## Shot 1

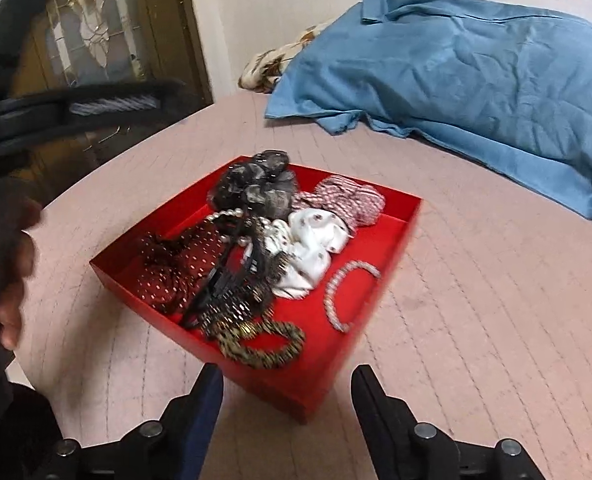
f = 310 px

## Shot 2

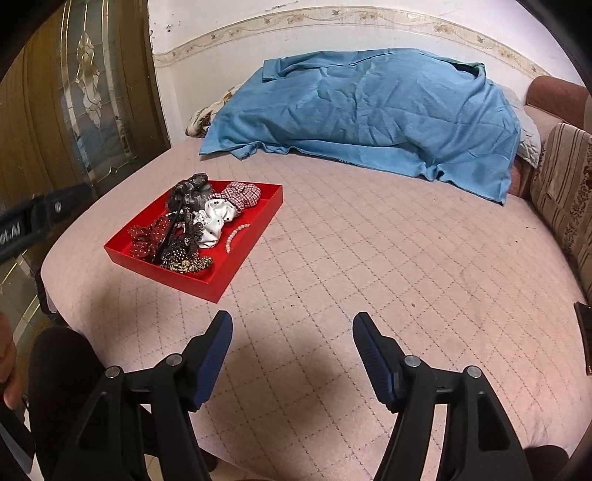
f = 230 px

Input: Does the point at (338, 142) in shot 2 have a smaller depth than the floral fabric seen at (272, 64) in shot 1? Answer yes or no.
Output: yes
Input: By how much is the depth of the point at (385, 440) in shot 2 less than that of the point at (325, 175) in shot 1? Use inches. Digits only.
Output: 8.0
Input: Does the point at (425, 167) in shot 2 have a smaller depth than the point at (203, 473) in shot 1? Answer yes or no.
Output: no
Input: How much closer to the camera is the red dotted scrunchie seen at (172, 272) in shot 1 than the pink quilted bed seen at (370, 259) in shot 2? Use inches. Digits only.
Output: 2.4
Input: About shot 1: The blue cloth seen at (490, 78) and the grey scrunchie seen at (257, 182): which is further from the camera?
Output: blue cloth
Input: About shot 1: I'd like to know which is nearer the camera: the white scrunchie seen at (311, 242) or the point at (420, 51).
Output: white scrunchie seen at (311, 242)
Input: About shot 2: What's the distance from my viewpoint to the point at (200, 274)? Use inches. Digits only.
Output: 10.9
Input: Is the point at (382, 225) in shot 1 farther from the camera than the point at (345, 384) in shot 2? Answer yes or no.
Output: yes
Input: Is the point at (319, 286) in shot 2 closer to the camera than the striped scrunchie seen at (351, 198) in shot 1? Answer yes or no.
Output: yes
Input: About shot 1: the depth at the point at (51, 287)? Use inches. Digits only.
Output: 10.9
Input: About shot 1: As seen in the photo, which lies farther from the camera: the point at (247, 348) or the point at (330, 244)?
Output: point at (330, 244)
